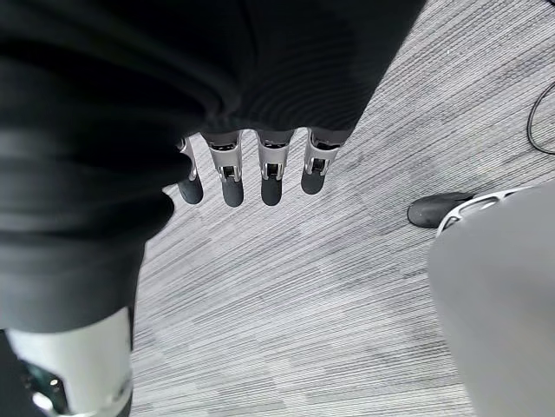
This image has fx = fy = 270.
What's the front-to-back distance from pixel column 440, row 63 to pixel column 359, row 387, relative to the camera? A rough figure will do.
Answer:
19 centimeters.
